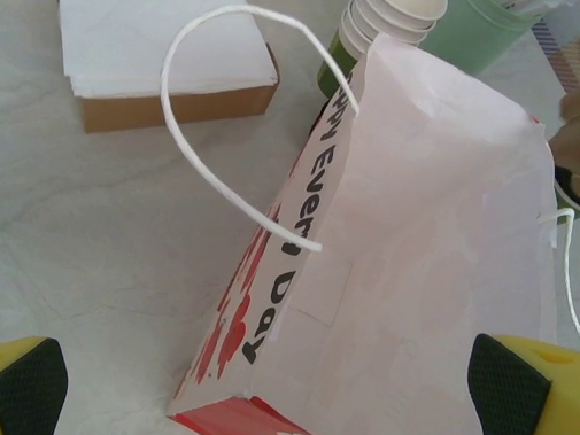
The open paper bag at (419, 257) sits 13.3 inches from the camera.
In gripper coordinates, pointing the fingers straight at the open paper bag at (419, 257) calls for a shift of 4.6 inches to the right and 4.8 inches down.
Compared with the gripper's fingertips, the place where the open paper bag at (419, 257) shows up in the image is higher.
